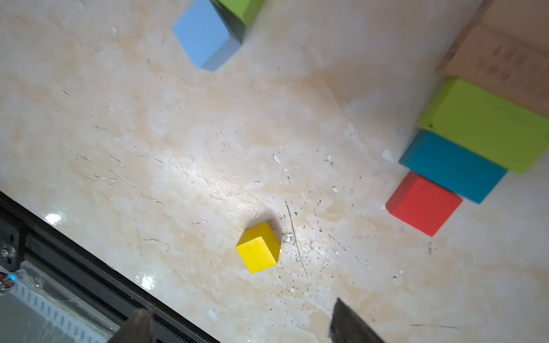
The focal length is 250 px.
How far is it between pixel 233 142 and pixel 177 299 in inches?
6.74

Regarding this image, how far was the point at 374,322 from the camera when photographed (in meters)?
0.221

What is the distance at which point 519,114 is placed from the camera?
0.163 m

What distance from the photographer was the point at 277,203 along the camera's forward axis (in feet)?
0.687

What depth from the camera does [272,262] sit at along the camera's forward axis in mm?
194

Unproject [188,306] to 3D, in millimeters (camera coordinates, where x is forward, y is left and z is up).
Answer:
(248, 92, -134)

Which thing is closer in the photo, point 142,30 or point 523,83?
point 523,83

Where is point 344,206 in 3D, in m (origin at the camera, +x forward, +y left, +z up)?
(0.203, -0.053, -0.026)

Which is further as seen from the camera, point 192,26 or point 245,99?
point 245,99

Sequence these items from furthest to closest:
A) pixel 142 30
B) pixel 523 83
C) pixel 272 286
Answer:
pixel 272 286, pixel 142 30, pixel 523 83

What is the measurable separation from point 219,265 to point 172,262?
5.2cm

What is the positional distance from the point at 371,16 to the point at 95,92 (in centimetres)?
23.0

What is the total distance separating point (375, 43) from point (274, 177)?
0.109 metres

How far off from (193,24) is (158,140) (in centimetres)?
9.7

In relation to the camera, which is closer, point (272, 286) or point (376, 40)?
point (376, 40)

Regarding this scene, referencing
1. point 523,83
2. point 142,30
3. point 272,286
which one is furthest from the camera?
point 272,286

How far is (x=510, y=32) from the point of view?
156 millimetres

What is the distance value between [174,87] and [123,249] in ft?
0.558

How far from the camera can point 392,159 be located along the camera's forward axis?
0.626ft

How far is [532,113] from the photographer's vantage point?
162 millimetres

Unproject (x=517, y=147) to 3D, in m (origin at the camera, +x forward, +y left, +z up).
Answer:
(0.167, -0.140, 0.013)

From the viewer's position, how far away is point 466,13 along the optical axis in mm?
168

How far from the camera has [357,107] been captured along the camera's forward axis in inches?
7.34
